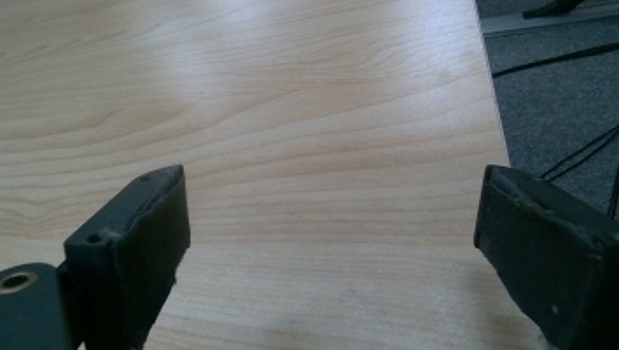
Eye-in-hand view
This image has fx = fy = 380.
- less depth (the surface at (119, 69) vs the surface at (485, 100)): The surface at (485, 100)
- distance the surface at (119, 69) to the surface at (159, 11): 76 millimetres
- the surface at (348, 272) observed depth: 125 millimetres
